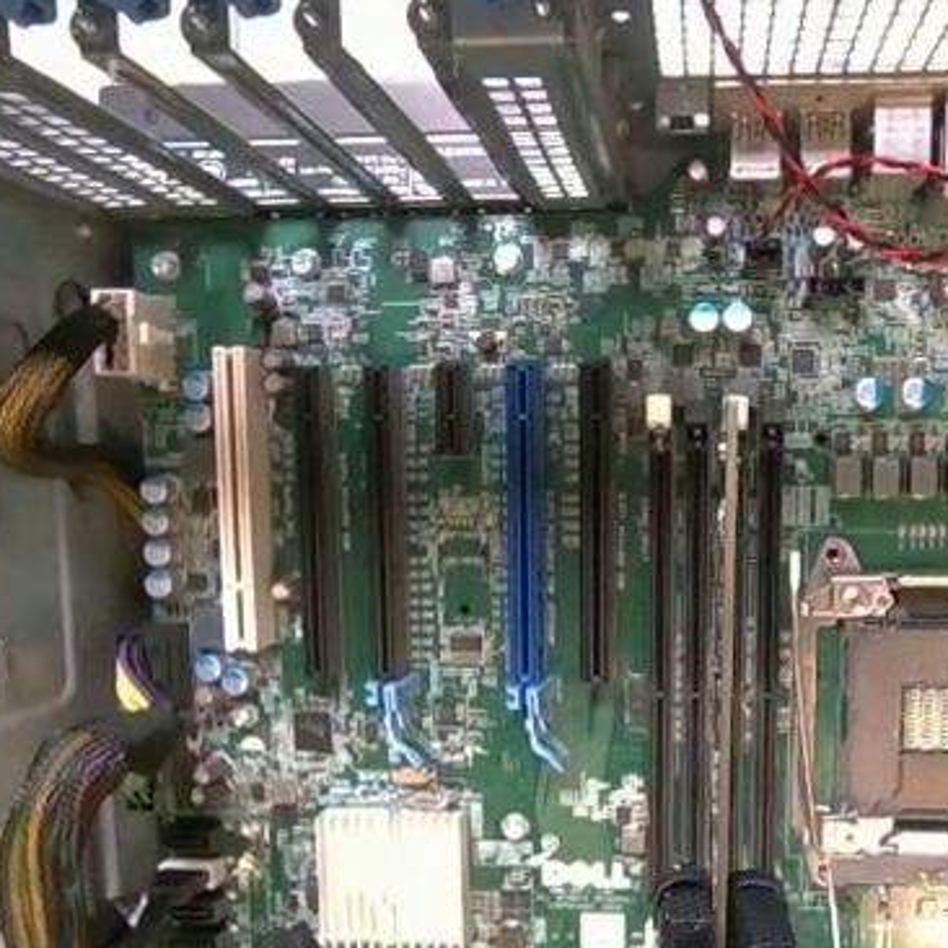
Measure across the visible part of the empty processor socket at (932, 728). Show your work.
Real span ~ 8.4 cm
Edge pixels: (932, 573), (932, 866)
Apparent span = 866 - 573 = 293 px
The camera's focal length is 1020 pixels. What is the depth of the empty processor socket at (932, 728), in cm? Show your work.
Depth = focal length * real span / apparent span = 1020 * 8.4 / 293 = 29.2 cm
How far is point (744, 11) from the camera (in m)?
0.205
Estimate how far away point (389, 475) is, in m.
0.289
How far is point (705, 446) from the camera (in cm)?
28.6
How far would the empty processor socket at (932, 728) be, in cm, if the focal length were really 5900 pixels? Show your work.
Depth = focal length * real span / apparent span = 5900 * 8.4 / 293 = 169.1 cm
